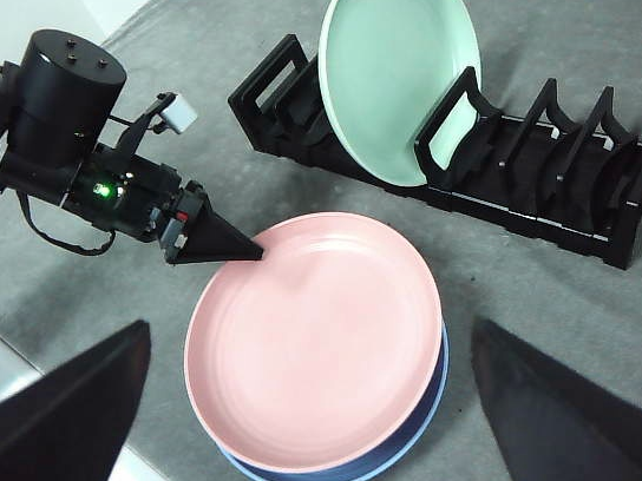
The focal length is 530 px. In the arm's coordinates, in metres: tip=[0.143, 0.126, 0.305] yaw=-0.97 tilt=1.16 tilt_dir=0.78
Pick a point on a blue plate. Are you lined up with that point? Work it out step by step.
Blue plate: at (367, 466)
Going straight down, the gripper lands: below the picture
Error right in the picture ~ -0.059 m
Error up in the picture ~ 0.057 m
Picture right, in the arm's axes = (cos(yaw), sin(yaw)) = (cos(-0.97), sin(-0.97)) = (0.565, -0.825)
Picture up, in the arm's axes = (-sin(yaw), cos(yaw)) = (0.825, 0.565)
Move = error right * picture right + error up * picture up = -0.059 * (0.565, -0.825) + 0.057 * (0.825, 0.565) = (0.014, 0.081) m
New position = tip + move = (0.143, 0.126) + (0.014, 0.081) = (0.157, 0.207) m
Length of the move = sqrt(0.014**2 + 0.081**2) = 0.082 m
Lined up (within 0.02 m)? 0.082 >= 0.02, so no
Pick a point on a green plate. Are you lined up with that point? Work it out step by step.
Green plate: at (397, 39)
Going straight down, the gripper lands: below the picture
Error right in the picture ~ 0.022 m
Error up in the picture ~ 0.375 m
Picture right, in the arm's axes = (cos(yaw), sin(yaw)) = (cos(-0.97), sin(-0.97)) = (0.565, -0.825)
Picture up, in the arm's axes = (-sin(yaw), cos(yaw)) = (0.825, 0.565)
Move = error right * picture right + error up * picture up = 0.022 * (0.565, -0.825) + 0.375 * (0.825, 0.565) = (0.322, 0.194) m
New position = tip + move = (0.143, 0.126) + (0.322, 0.194) = (0.465, 0.320) m
Length of the move = sqrt(0.322**2 + 0.194**2) = 0.376 m
Lined up (within 0.02 m)? 0.376 >= 0.02, so no
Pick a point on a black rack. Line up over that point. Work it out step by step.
Black rack: at (562, 180)
Going straight down, the gripper lands: below the picture
Error right in the picture ~ 0.112 m
Error up in the picture ~ 0.215 m
Picture right, in the arm's axes = (cos(yaw), sin(yaw)) = (cos(-0.97), sin(-0.97)) = (0.565, -0.825)
Picture up, in the arm's axes = (-sin(yaw), cos(yaw)) = (0.825, 0.565)
Move = error right * picture right + error up * picture up = 0.112 * (0.565, -0.825) + 0.215 * (0.825, 0.565) = (0.241, 0.029) m
New position = tip + move = (0.143, 0.126) + (0.241, 0.029) = (0.384, 0.155) m
Length of the move = sqrt(0.241**2 + 0.029**2) = 0.243 m
Already lined up (within 0.02 m)? 0.243 >= 0.02, so no
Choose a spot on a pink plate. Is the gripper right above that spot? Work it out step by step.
Pink plate: at (313, 342)
Going straight down, the gripper lands: below the picture
Error right in the picture ~ -0.096 m
Error up in the picture ~ 0.150 m
Picture right, in the arm's axes = (cos(yaw), sin(yaw)) = (cos(-0.97), sin(-0.97)) = (0.565, -0.825)
Picture up, in the arm's axes = (-sin(yaw), cos(yaw)) = (0.825, 0.565)
Move = error right * picture right + error up * picture up = -0.096 * (0.565, -0.825) + 0.150 * (0.825, 0.565) = (0.070, 0.164) m
New position = tip + move = (0.143, 0.126) + (0.070, 0.164) = (0.213, 0.290) m
Length of the move = sqrt(0.070**2 + 0.164**2) = 0.178 m
Lined up (within 0.02 m)? 0.178 >= 0.02, so no
